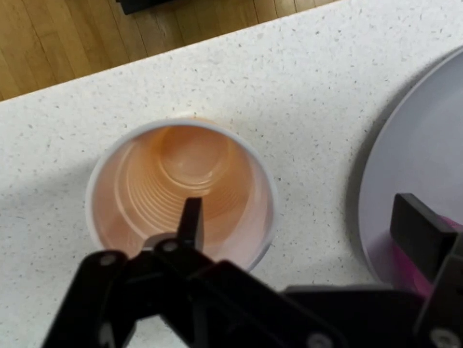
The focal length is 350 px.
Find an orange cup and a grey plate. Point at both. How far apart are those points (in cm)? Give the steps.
Orange cup: pixel (180, 158), depth ≈ 27.7 cm
Grey plate: pixel (454, 152), depth ≈ 29.1 cm
Difference in the image plane ≈ 22.4 cm
Depth difference = 29.1 − 27.7 = 1.4 cm
Straight-line distance = √(difference in the image plane² + depth difference²) = √(22.4² + 1.4²) = 22.4 cm
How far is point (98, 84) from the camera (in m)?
0.264
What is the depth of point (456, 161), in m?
0.293
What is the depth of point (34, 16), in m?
1.031
